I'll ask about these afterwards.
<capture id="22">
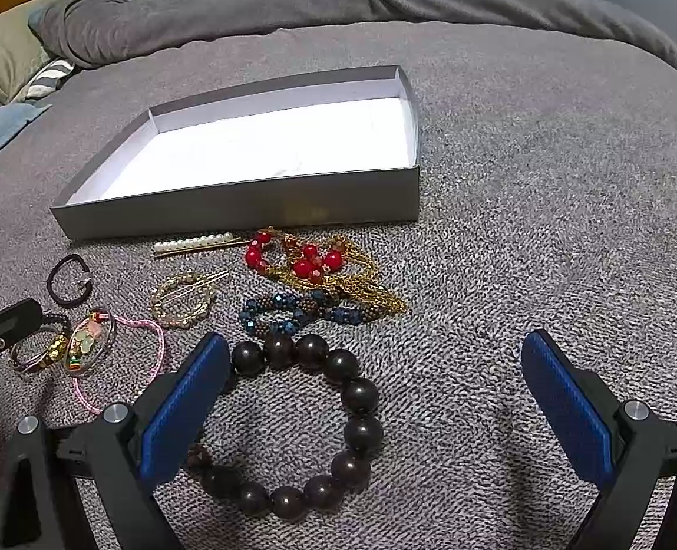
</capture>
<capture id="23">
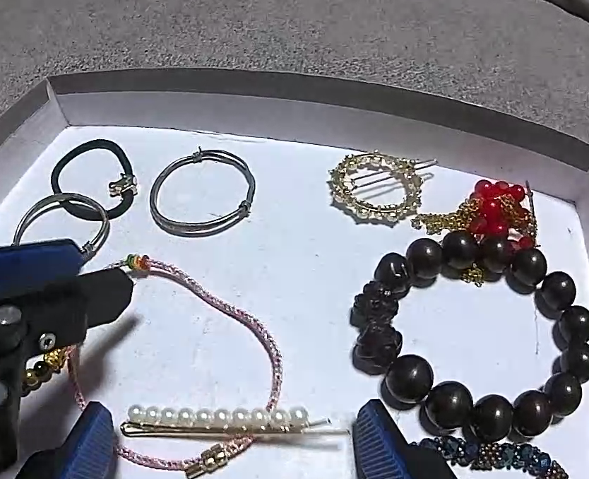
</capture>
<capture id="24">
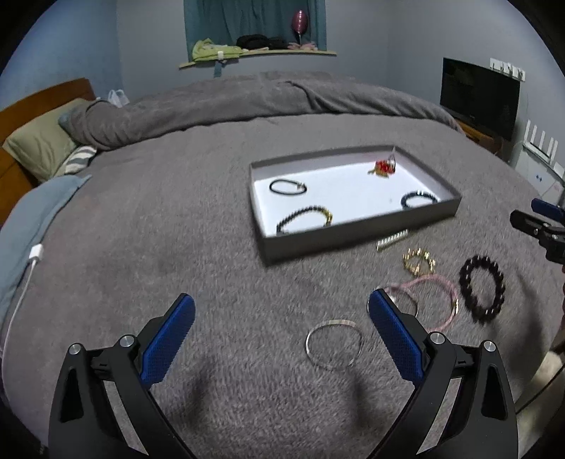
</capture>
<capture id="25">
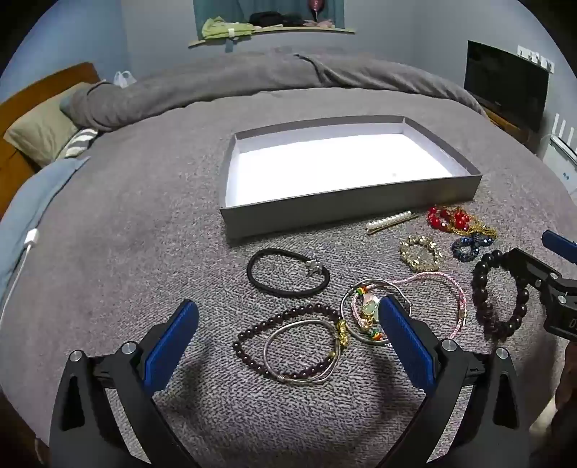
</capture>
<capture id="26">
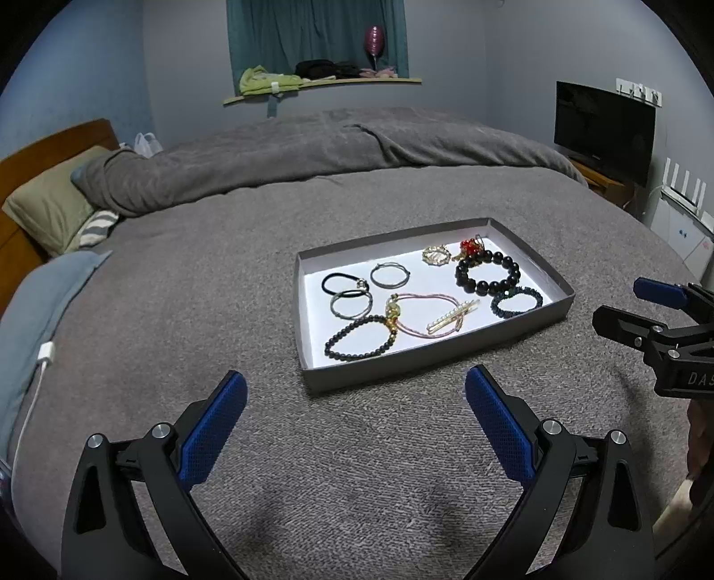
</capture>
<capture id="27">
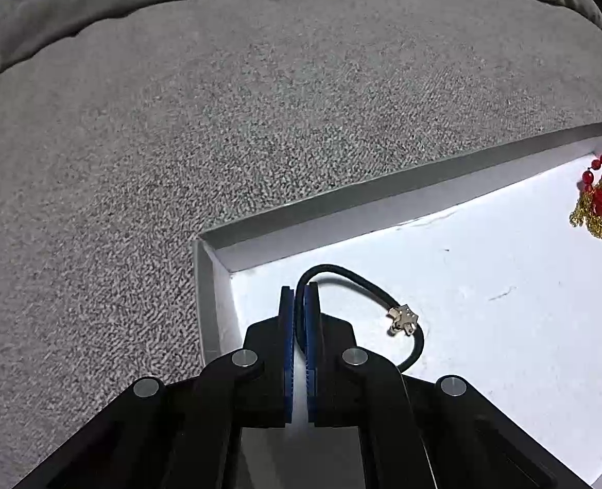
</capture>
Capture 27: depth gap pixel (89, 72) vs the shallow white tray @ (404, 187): 12.5 centimetres
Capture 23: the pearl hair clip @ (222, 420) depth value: 11.6 centimetres
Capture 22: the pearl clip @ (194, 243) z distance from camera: 22.0 centimetres
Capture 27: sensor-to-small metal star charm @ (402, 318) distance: 13.2 centimetres
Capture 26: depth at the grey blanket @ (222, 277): 38.0 centimetres
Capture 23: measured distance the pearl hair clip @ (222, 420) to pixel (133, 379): 3.6 centimetres
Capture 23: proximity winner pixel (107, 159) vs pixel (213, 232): Pixel (213, 232)
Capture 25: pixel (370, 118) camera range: 30.9 centimetres
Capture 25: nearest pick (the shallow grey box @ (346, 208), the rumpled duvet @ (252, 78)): The shallow grey box
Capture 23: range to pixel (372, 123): 19.2 centimetres
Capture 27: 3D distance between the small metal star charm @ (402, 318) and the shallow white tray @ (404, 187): 5.8 centimetres
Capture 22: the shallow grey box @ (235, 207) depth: 20.9 centimetres
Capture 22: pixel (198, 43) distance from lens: 65.7 centimetres
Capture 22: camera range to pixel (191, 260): 21.6 centimetres
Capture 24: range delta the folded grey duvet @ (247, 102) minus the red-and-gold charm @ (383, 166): 31.5 centimetres
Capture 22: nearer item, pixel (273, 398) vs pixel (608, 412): Pixel (608, 412)
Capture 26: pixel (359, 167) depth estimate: 70.3 centimetres
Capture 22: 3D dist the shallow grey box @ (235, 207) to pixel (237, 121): 19.0 centimetres
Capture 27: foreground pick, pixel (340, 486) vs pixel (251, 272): Pixel (340, 486)
